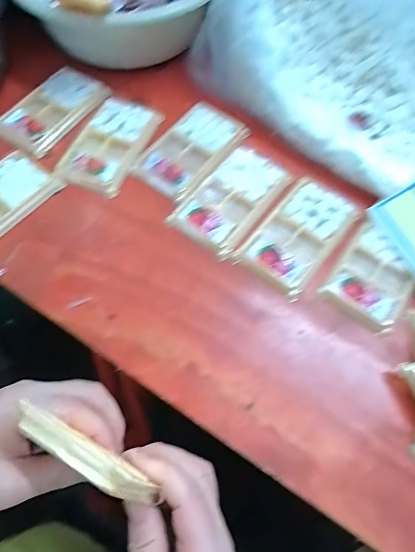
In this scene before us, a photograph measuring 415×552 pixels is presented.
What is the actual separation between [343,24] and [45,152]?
0.409 m

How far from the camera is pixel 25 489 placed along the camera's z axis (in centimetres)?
24.0

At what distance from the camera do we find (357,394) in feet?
1.171

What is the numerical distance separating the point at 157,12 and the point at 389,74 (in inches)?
11.69

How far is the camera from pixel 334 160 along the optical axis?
452mm

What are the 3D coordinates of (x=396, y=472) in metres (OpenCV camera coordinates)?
(0.160, 0.167, 0.329)

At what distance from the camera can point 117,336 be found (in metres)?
0.375

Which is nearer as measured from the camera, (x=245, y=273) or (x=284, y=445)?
(x=284, y=445)

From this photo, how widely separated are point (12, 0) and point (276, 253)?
432mm

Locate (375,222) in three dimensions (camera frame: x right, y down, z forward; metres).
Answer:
(0.182, -0.057, 0.421)

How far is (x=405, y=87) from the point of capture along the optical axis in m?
0.486

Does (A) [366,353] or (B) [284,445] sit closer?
(B) [284,445]

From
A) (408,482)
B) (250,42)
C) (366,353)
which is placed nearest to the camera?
(408,482)

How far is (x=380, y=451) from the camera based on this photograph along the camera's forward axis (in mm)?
337

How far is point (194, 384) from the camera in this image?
0.356 metres

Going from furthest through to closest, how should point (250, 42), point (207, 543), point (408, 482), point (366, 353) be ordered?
1. point (250, 42)
2. point (366, 353)
3. point (408, 482)
4. point (207, 543)

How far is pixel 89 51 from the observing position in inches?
18.39

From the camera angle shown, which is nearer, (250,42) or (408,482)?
(408,482)

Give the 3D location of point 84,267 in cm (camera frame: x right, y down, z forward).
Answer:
(-12.8, -0.9, 40.6)

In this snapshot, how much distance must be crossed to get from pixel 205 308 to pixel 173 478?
17.8 cm

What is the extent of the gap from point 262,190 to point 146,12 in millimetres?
244

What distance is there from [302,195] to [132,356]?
0.836ft

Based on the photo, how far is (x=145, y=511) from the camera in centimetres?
23.8
